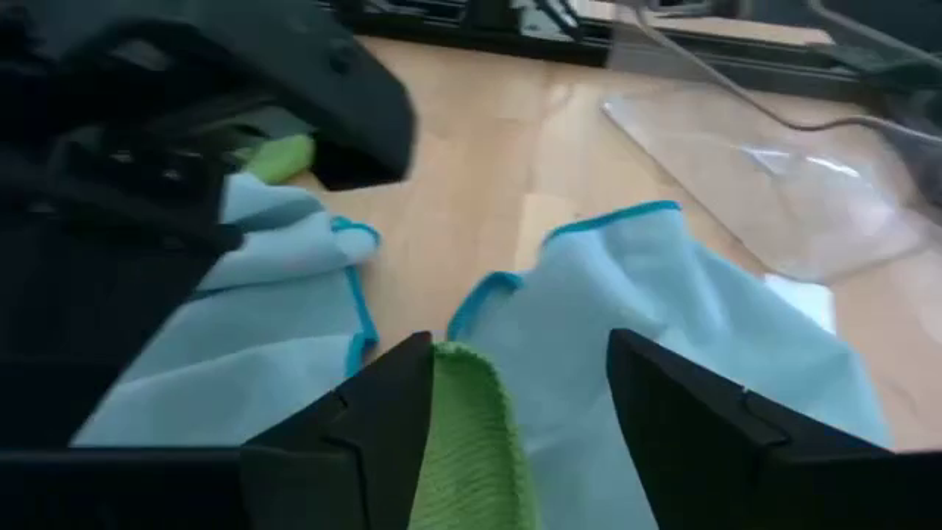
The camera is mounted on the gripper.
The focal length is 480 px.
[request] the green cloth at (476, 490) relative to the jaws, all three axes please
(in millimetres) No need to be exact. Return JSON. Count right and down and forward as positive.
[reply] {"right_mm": -10, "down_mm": 87, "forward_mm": 43}
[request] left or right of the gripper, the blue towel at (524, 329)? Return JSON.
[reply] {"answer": "right"}
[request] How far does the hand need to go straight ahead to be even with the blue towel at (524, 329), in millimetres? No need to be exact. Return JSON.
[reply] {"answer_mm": 90}
